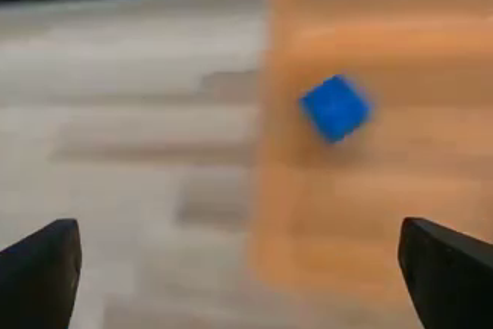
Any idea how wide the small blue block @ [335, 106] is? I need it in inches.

1.2 inches

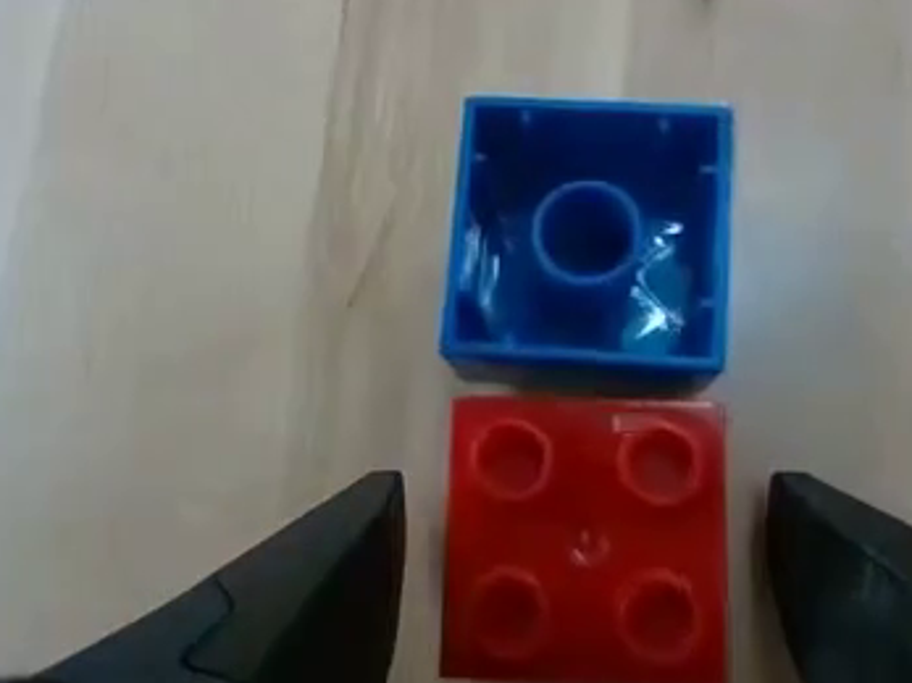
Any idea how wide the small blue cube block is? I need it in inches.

1.2 inches

